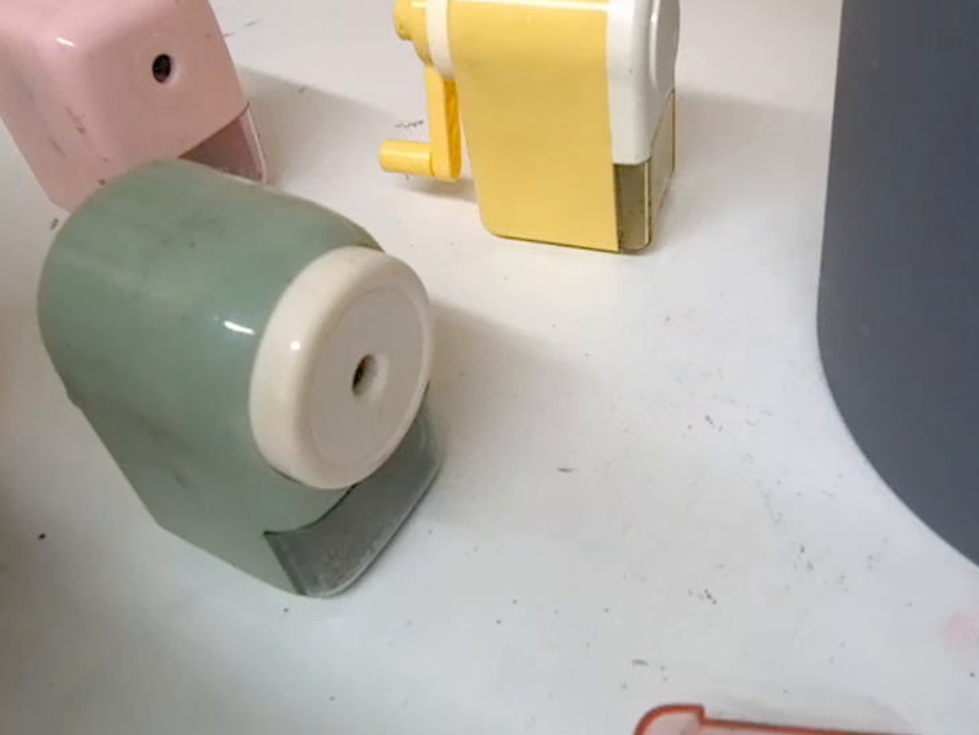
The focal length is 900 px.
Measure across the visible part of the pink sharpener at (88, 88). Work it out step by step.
Actual size: about 7.7 cm
Endpoints: (5, 122), (222, 34)
Apparent size = sqrt((222 - 5)^2 + (122 - 34)^2) = 234 px
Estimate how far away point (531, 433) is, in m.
0.262
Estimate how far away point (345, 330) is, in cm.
18.5
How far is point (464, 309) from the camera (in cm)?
29.7
